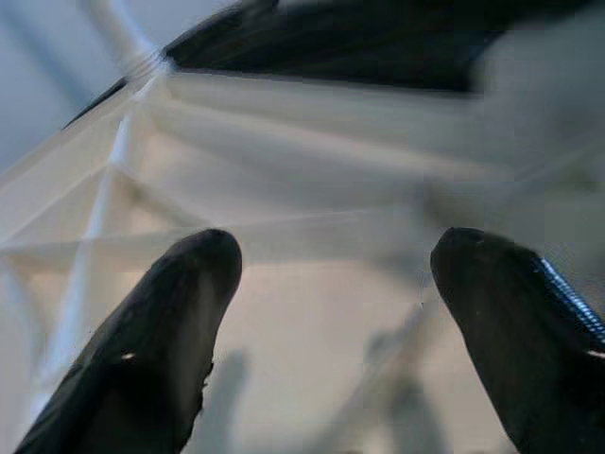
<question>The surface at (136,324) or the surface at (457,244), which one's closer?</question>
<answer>The surface at (136,324)</answer>
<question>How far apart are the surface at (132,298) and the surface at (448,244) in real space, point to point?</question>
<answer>6.9 cm</answer>
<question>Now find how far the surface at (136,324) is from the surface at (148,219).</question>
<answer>18.8 cm</answer>
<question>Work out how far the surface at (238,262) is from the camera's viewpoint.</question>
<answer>10.1 cm</answer>
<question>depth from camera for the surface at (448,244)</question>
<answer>9.1 cm</answer>
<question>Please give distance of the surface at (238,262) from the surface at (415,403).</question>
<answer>6.7 cm</answer>
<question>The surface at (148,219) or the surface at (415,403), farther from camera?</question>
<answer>The surface at (148,219)</answer>
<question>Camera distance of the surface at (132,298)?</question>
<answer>6.6 cm</answer>
